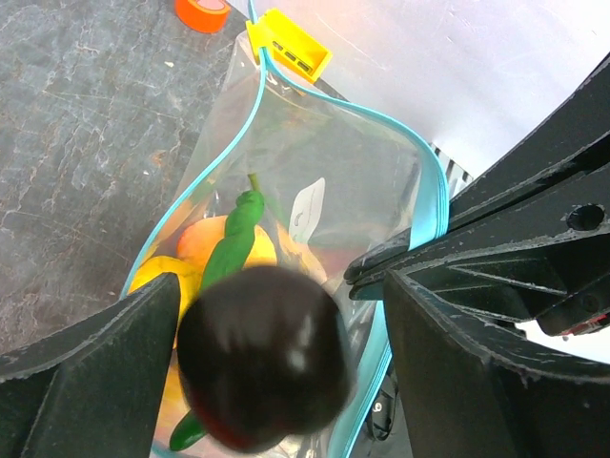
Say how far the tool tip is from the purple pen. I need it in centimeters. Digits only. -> Not in this picture.
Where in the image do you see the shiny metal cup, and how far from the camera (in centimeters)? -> Not found.
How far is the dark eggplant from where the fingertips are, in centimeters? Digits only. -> 3
